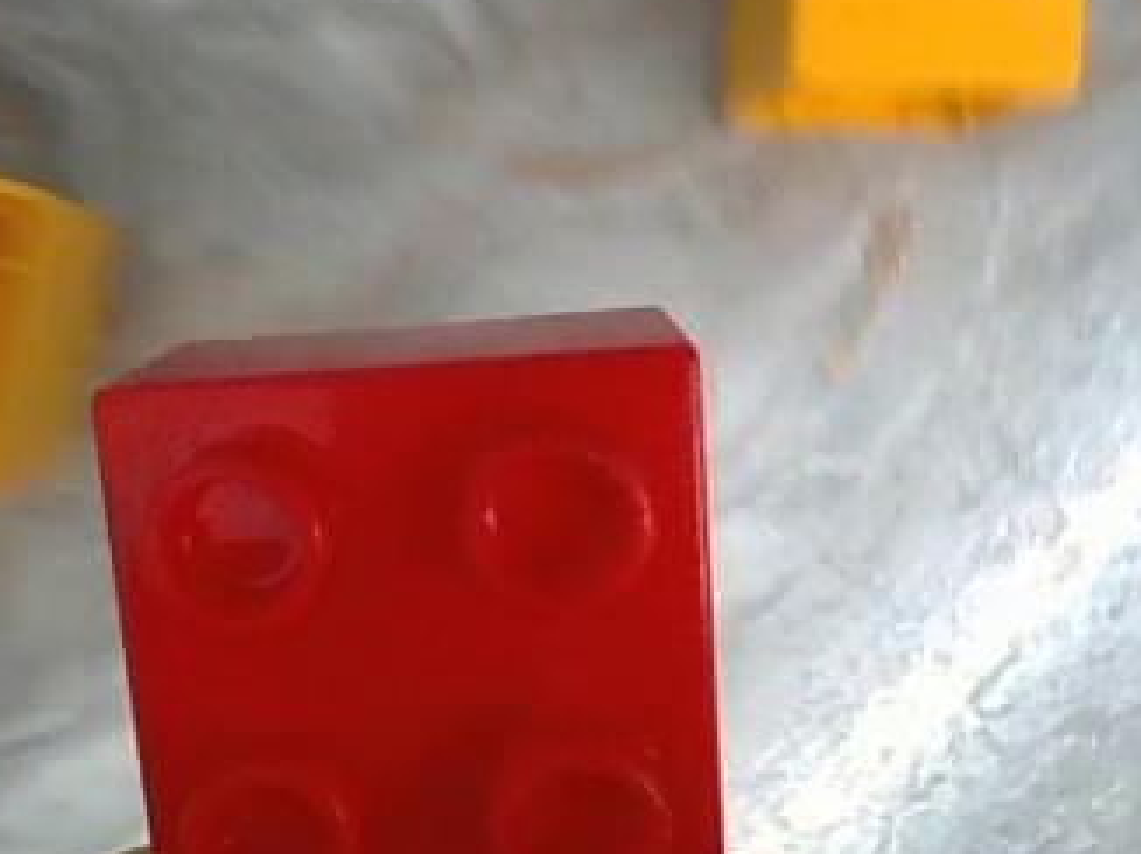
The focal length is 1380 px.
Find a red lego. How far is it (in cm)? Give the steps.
Position in the image: (407, 554)
Endpoints: (152, 816), (714, 785)
Size in pixels = √((714 − 152)² + (816 − 785)²) = 563 px
True size ≈ 2.8 cm
Distance = focal length × true size / size in pixels = 1380 × 2.8 / 563 = 6.9 cm
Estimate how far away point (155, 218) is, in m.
0.173
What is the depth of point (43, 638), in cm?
17.6
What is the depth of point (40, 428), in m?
0.159
